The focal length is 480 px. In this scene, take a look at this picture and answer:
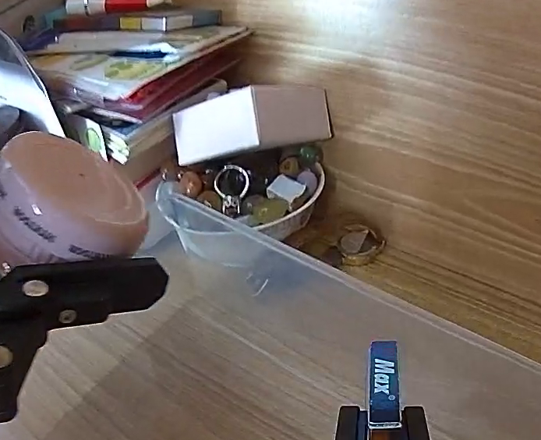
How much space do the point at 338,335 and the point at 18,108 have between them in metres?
0.285

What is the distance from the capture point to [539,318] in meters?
0.269

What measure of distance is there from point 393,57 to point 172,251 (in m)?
0.202

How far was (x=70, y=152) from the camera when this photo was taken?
6.42 inches

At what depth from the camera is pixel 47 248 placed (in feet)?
0.449

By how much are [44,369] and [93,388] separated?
44 mm

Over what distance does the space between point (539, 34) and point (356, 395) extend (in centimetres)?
21.5

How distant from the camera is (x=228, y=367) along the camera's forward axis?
0.868ft

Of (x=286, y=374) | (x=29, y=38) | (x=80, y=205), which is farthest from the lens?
(x=29, y=38)

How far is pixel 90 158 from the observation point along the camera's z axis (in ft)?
0.552

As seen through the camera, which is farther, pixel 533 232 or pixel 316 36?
pixel 316 36

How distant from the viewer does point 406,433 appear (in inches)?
3.70

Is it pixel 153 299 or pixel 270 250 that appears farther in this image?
pixel 270 250

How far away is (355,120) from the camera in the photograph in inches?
12.13

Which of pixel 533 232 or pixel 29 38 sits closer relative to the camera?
pixel 533 232

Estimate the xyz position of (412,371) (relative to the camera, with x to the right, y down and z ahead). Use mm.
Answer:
(66, 70, 210)

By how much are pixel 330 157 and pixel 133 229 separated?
0.662ft

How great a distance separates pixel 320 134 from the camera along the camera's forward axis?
0.307m

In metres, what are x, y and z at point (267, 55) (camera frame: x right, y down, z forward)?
(-0.006, -0.116, 0.326)

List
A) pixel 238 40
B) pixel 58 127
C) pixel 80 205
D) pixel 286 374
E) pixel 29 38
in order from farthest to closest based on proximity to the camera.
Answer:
pixel 29 38 → pixel 238 40 → pixel 58 127 → pixel 286 374 → pixel 80 205

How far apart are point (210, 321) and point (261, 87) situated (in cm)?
14.2

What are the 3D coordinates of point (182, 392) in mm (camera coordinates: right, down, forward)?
(-52, 93, 255)

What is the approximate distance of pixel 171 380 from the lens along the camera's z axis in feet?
0.858
